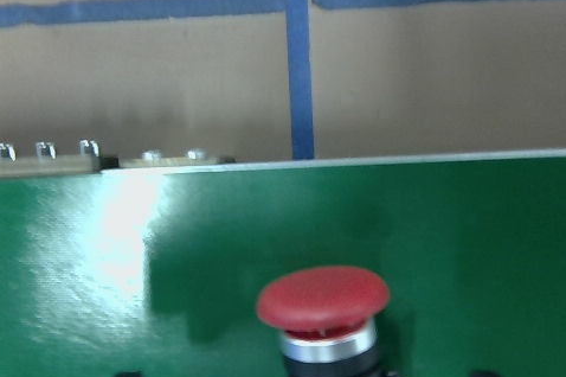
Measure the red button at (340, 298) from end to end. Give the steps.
True size ≈ 4.2 cm
Endpoints: (258, 306), (388, 294)
Size in pixels = √((388 − 258)² + (306 − 294)²) = 131 px
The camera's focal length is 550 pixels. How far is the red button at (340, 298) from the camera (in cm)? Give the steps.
Distance = focal length × true size ÷ size in pixels = 550 × 4.2 ÷ 131 = 17.6 cm
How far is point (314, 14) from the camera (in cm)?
24.4
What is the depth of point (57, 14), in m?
0.245
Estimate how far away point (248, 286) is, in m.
0.187
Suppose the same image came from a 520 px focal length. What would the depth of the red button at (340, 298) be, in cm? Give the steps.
Distance = focal length × true size ÷ size in pixels = 520 × 4.2 ÷ 131 = 16.7 cm
